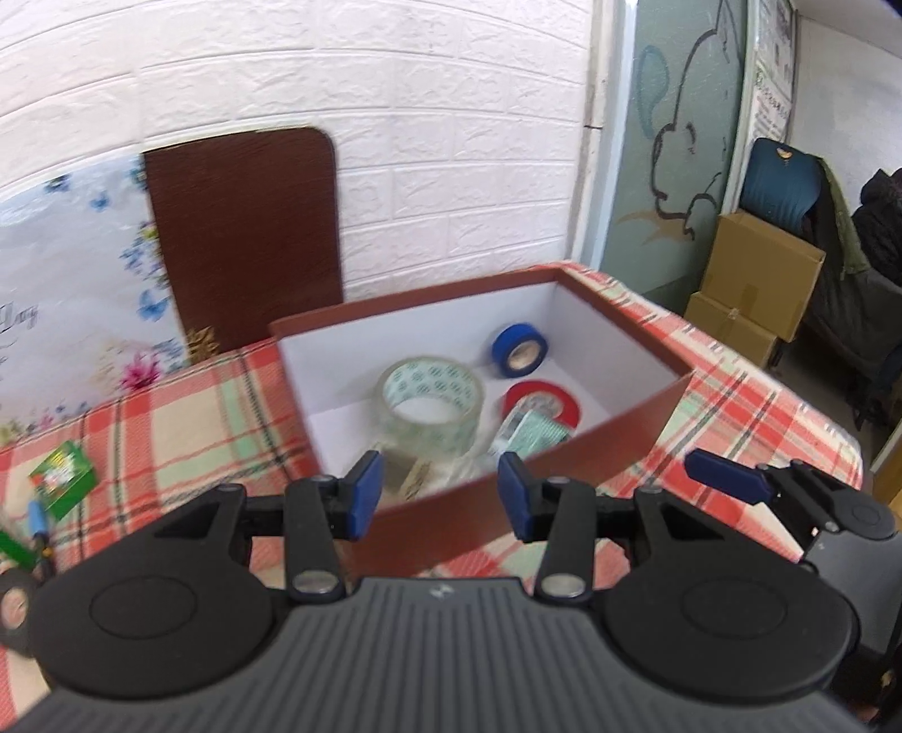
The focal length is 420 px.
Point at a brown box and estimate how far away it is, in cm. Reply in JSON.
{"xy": [762, 270], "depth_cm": 97.6}
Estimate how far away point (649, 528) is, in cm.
7.4
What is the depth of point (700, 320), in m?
1.15
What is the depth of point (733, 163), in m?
1.10
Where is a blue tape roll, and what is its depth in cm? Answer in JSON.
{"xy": [518, 352], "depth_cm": 41.7}
